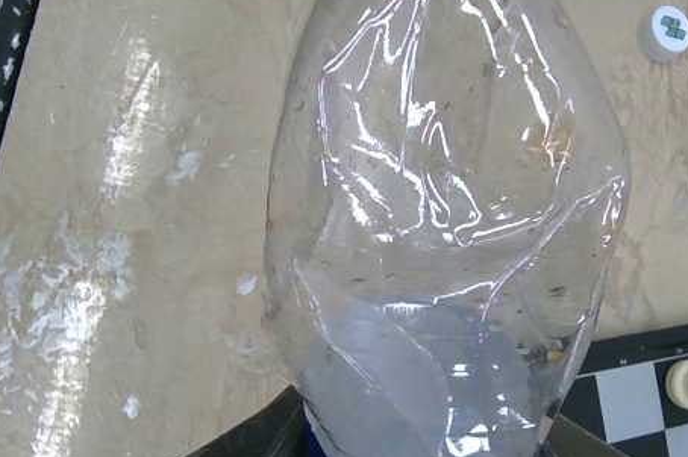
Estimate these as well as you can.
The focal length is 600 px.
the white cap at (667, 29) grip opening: 3.3 centimetres.
